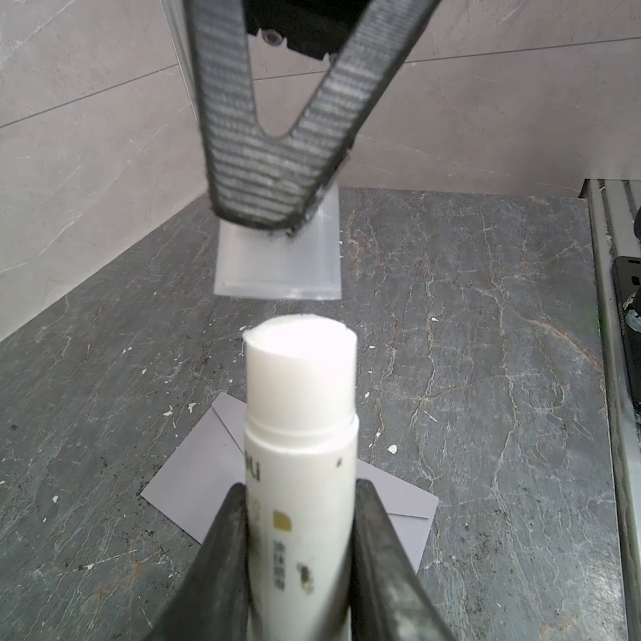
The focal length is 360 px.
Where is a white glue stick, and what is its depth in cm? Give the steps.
Pixel: (301, 444)
Edges: (245, 478), (356, 477)
Size in pixels = √((356 − 245)² + (478 − 477)²) = 111 px
Actual size ≈ 2.3 cm
Distance from the camera = focal length × actual size / size in pixels = 360 × 2.3 / 111 = 7.5 cm
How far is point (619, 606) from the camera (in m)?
0.209
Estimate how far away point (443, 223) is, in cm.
54.1
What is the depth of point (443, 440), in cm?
29.9
